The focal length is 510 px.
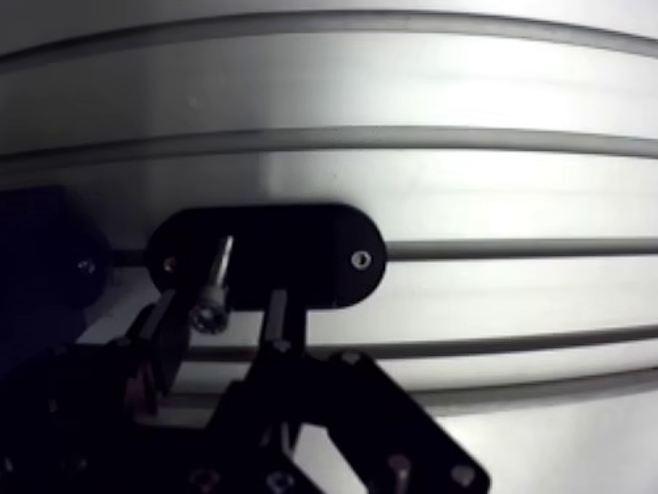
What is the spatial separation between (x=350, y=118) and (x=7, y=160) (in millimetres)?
168

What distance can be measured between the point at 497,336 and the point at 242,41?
179 mm

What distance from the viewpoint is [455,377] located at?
0.242 m

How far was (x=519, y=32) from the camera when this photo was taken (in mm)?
198

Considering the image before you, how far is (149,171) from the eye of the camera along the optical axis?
0.209 meters

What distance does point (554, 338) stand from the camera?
24.2 cm

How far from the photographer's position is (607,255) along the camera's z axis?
224 millimetres

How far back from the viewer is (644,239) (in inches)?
8.92

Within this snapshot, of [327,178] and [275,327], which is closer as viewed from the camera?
[275,327]

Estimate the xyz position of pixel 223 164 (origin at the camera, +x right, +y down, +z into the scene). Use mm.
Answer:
(-44, -35, 209)

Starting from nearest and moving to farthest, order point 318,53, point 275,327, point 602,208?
point 275,327 → point 318,53 → point 602,208

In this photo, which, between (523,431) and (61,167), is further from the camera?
(523,431)

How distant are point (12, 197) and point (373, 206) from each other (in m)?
0.161

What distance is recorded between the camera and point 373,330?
0.761 feet

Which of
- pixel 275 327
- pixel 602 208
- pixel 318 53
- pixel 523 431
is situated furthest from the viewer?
pixel 523 431

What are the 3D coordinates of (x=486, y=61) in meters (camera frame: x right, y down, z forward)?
(0.067, -0.079, 0.196)

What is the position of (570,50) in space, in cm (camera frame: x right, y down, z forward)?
(10.8, -8.8, 19.4)

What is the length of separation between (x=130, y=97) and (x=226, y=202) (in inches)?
2.50

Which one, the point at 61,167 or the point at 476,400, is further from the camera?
the point at 476,400

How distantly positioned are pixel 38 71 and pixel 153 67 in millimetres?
59

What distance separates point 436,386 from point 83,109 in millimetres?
215

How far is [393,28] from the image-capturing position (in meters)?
0.198

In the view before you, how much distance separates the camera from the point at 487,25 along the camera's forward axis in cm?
19.8
